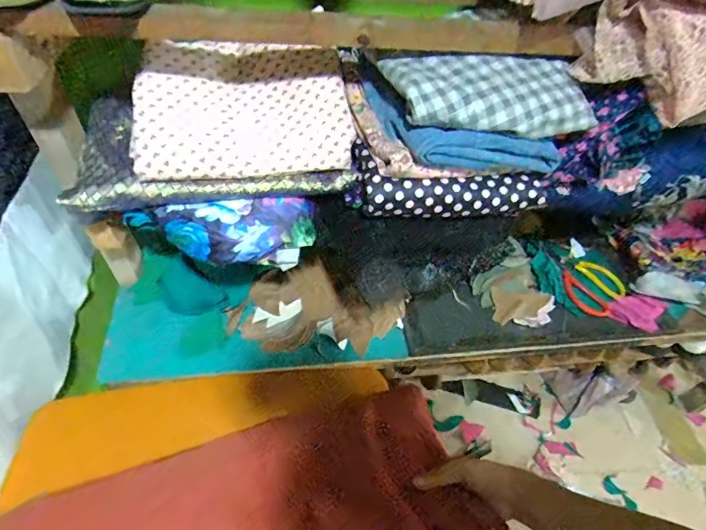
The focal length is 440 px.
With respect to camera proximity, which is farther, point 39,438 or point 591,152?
point 591,152

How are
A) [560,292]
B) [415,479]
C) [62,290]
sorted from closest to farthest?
[415,479] → [62,290] → [560,292]

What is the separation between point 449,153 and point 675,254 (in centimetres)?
71.4

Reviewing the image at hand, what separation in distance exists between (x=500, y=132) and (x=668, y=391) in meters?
1.44

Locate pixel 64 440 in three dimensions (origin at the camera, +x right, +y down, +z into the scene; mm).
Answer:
(-340, 207, 516)

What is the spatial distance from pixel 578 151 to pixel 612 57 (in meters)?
0.12

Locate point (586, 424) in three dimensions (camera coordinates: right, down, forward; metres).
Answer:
(0.686, 0.466, 1.282)

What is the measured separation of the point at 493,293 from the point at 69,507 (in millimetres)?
690

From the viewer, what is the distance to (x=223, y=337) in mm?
767

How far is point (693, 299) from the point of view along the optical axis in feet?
2.75

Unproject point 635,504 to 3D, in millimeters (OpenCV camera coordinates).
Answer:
(755, 639, 1169)

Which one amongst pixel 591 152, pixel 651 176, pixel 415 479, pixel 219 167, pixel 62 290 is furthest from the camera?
pixel 62 290

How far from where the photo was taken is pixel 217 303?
30.36 inches

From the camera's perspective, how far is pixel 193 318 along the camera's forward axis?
76.5cm

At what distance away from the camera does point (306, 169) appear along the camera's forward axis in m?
0.53

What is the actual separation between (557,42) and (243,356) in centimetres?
65.4

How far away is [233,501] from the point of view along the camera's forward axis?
437mm

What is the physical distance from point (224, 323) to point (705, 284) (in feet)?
2.90

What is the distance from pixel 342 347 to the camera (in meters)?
0.76

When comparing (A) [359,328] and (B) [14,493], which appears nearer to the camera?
(B) [14,493]

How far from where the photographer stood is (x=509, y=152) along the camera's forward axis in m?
0.50

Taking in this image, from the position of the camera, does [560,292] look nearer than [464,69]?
No

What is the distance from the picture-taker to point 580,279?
85.5cm
